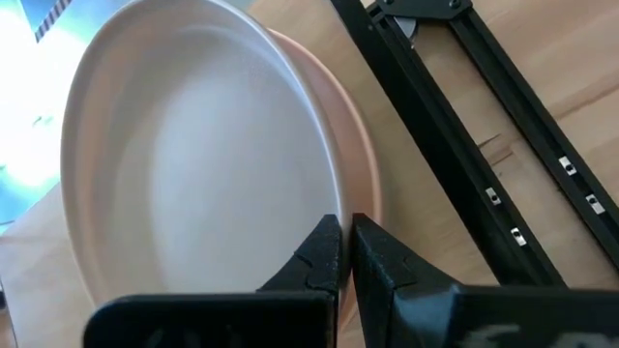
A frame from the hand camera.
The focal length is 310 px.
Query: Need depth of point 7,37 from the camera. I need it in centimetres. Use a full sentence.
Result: Measured from the camera, point 7,37 is 184.7 cm away.
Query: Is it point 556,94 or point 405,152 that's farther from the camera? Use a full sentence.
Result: Seen from the camera, of point 556,94 and point 405,152 the further one is point 556,94.
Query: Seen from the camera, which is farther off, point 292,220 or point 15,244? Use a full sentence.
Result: In terms of distance to the camera, between point 292,220 and point 15,244 the larger belongs to point 15,244.
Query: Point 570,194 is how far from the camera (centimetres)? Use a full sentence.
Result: In camera coordinates, point 570,194 has a depth of 23.6 cm.
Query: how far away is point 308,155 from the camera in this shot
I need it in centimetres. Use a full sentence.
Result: Point 308,155 lies at roughly 11.8 cm from the camera.
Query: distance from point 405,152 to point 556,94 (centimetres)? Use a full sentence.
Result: A straight line from point 405,152 to point 556,94 would be 18.6 cm long.
